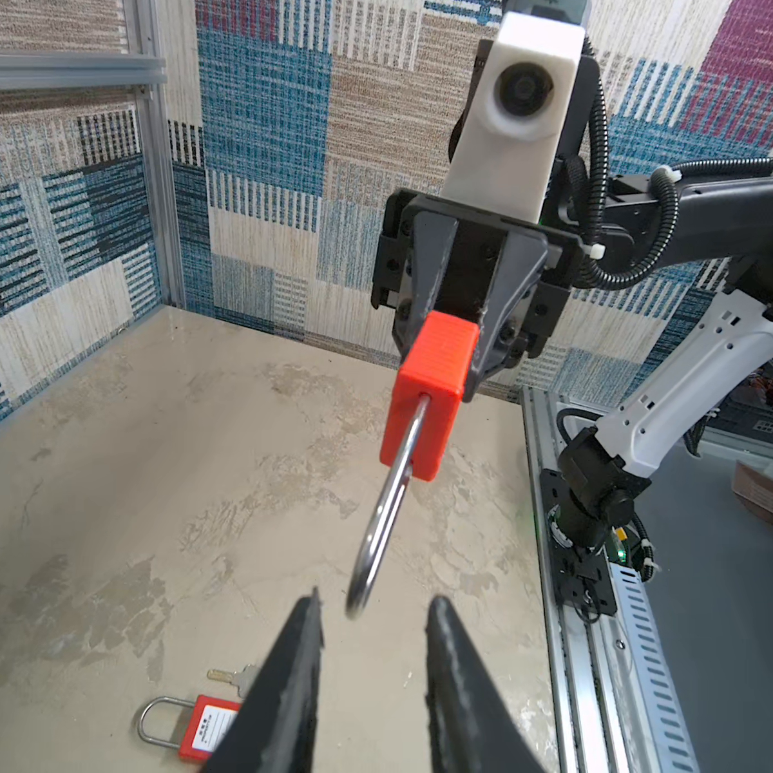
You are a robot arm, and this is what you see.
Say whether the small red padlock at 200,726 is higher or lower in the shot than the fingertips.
lower
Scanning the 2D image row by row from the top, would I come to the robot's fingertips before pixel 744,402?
no
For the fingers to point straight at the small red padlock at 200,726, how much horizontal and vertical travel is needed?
left: 5.4 inches; down: 12.1 inches
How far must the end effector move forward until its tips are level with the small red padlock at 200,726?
5.2 inches
